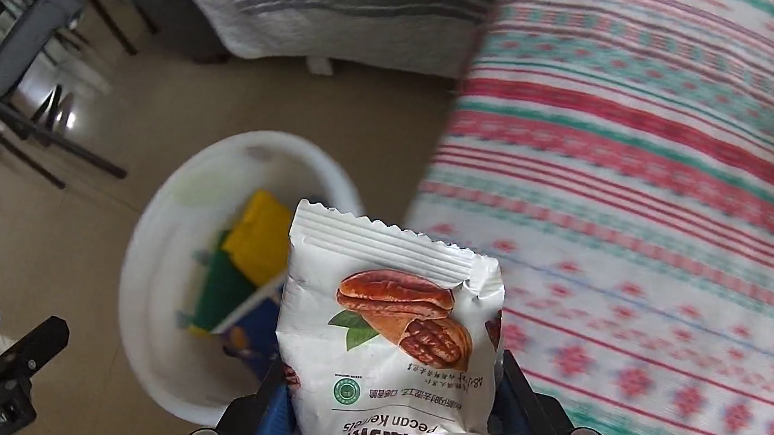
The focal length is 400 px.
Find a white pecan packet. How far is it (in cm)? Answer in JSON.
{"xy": [388, 351], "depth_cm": 10.0}
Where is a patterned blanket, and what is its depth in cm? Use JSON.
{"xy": [635, 147], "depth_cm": 16.6}
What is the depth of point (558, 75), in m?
0.19
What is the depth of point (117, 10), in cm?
122.4
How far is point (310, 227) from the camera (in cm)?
10.0
